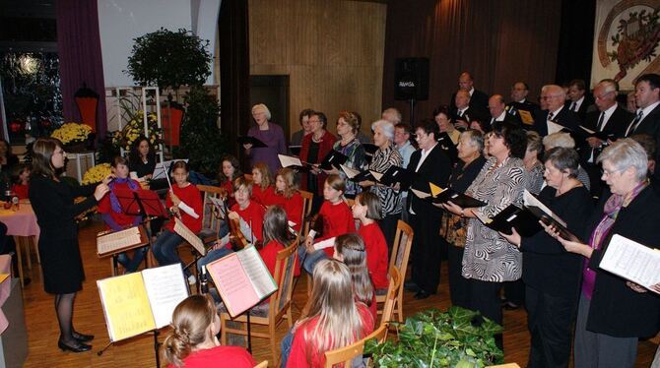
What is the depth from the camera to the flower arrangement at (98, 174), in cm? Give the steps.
Opposite edges: (81, 181), (111, 167)
Actual size parallel to the image plane ≈ 40.3 cm
Size in pixels = √((111 - 81)² + (181 - 167)²) = 33 px
Focal length ≈ 520 px
Depth = focal length · actual size / size in pixels = 520 · 40.3 / 33 = 635.0 cm
